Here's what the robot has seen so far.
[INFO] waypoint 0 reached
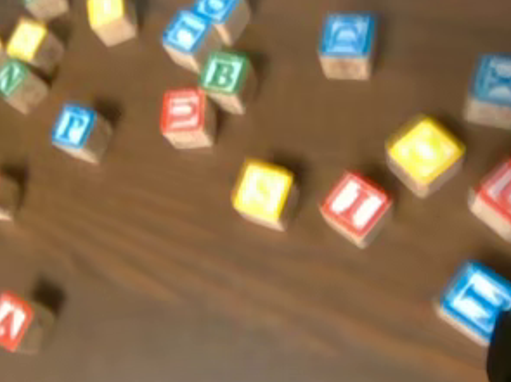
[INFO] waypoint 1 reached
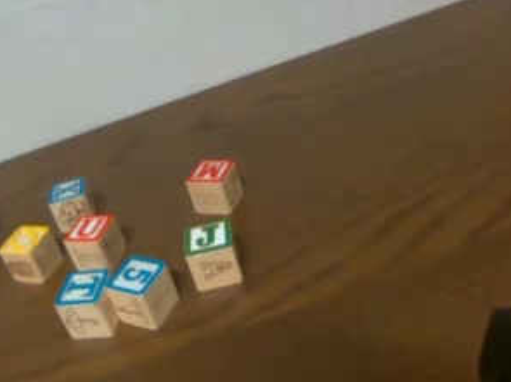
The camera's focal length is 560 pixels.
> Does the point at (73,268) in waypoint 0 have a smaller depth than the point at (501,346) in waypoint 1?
No.
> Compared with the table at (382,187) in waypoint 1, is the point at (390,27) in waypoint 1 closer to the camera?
No.
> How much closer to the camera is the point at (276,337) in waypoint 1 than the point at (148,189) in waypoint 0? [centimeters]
9 centimetres.
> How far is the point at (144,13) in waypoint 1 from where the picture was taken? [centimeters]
57 centimetres.
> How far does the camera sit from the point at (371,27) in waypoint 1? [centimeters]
66 centimetres.
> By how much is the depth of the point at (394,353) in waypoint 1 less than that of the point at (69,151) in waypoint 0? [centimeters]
13 centimetres.
